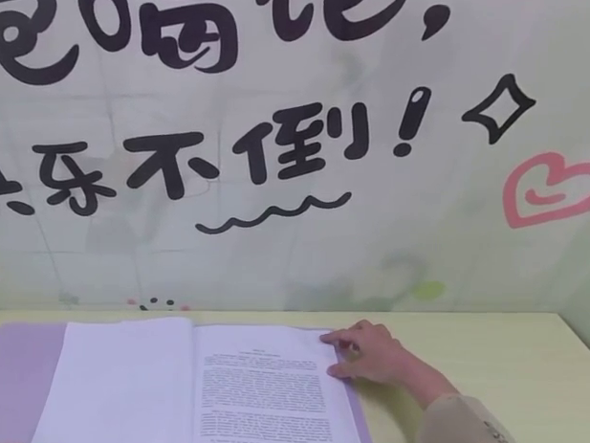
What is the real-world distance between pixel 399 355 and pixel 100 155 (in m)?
0.43

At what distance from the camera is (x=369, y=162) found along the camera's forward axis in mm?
591

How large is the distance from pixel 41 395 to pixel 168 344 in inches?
7.12

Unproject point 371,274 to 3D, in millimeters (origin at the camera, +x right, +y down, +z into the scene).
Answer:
(107, 86, 699)

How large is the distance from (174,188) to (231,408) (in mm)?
306

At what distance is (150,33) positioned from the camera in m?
0.45

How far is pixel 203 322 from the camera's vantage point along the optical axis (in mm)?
653

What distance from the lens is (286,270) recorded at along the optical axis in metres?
0.68

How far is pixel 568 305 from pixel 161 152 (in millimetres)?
630

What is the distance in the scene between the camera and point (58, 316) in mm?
636

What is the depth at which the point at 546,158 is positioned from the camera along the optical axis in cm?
62.4

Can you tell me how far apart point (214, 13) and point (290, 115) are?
5.61 inches

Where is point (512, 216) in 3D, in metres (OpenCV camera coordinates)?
(0.271, -0.005, 0.661)

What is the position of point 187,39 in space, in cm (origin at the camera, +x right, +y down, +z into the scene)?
(-10.6, -19.6, 45.3)

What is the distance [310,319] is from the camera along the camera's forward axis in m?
0.71

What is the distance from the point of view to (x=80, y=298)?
25.72 inches

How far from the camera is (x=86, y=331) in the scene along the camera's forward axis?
604 mm
